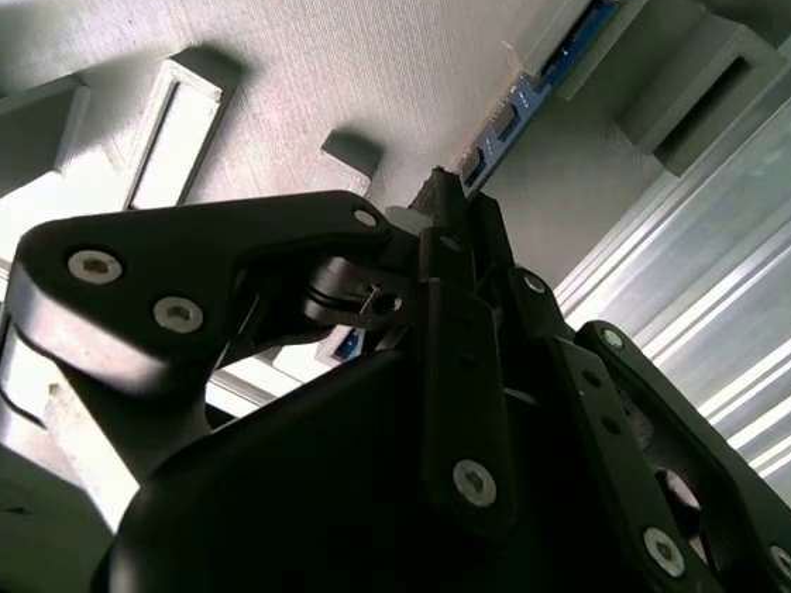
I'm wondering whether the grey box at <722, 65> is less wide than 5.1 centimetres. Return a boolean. True
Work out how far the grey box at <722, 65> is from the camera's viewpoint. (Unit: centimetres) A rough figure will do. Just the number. 13
